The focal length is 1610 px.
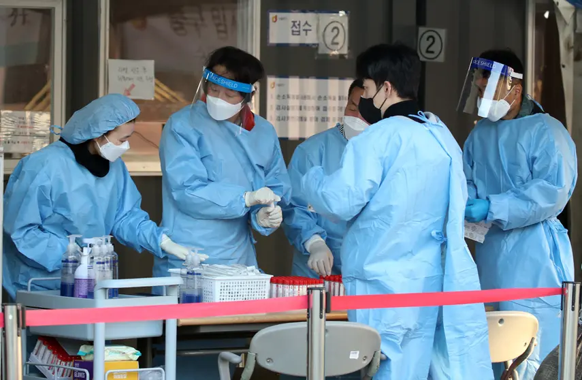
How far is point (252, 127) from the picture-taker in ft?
25.7

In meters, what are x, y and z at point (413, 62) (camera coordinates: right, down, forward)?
(0.46, -0.48, 6.10)

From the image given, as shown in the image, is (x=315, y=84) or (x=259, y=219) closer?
(x=259, y=219)

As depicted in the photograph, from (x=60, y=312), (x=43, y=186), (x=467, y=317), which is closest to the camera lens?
(x=60, y=312)

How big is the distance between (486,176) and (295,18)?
290 cm

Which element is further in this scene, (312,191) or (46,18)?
(46,18)

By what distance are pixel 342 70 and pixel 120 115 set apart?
407 centimetres

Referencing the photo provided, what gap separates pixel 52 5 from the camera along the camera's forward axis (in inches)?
404

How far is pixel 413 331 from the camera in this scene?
5.83 meters

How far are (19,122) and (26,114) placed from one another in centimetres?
7

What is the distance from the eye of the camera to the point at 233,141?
7.70 meters

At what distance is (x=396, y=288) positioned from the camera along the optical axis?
19.0 feet

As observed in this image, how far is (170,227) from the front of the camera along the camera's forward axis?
24.7 feet

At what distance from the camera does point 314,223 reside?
7.95 meters

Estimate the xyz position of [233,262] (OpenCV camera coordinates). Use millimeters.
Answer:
(-274, 343, 7641)

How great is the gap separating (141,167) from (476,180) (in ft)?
9.44

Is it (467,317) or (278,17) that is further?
(278,17)

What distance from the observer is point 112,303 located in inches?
232

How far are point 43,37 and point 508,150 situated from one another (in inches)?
139

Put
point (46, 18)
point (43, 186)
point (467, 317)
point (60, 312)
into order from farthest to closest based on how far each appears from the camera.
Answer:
1. point (46, 18)
2. point (43, 186)
3. point (467, 317)
4. point (60, 312)

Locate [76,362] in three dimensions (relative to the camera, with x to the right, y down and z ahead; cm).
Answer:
(-80, 65, 604)

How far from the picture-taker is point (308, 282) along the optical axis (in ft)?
21.9

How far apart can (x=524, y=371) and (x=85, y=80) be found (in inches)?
154
